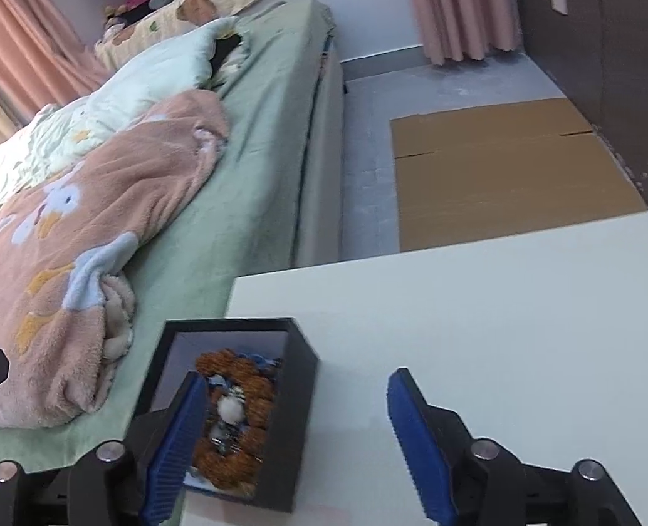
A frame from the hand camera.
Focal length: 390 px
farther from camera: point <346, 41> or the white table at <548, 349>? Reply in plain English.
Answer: Probably point <346, 41>.
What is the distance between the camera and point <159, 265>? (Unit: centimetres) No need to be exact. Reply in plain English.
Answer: Approximately 43 centimetres.
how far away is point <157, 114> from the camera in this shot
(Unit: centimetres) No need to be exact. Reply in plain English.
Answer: It's roughly 58 centimetres from the lens.
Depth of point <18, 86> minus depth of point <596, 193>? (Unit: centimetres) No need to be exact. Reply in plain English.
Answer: Just about 69 centimetres.
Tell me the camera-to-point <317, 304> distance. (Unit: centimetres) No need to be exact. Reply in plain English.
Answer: Approximately 32 centimetres.
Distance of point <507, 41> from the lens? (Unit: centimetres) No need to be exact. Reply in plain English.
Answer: Depth: 129 centimetres.
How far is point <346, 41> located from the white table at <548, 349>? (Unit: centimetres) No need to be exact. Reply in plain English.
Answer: About 165 centimetres, straight-line.
